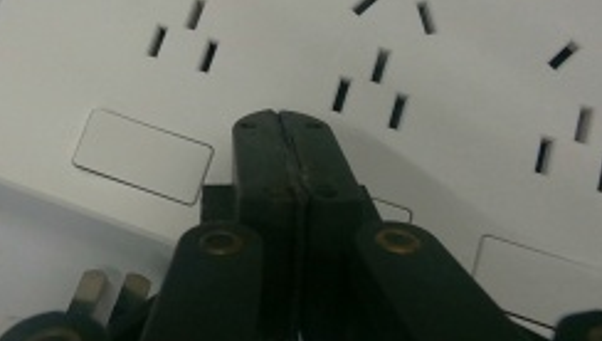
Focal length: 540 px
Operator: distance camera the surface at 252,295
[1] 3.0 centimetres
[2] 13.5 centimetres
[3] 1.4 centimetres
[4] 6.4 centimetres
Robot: 4
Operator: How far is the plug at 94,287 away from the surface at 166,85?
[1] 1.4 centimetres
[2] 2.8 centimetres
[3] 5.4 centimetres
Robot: 3
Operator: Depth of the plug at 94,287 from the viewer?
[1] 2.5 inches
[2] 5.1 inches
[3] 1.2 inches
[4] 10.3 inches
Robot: 2
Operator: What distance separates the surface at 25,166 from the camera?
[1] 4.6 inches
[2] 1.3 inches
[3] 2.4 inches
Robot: 1
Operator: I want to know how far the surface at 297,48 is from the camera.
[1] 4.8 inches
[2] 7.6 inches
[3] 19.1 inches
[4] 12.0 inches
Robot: 1
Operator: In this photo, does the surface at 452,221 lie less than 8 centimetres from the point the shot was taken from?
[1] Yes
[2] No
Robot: 2
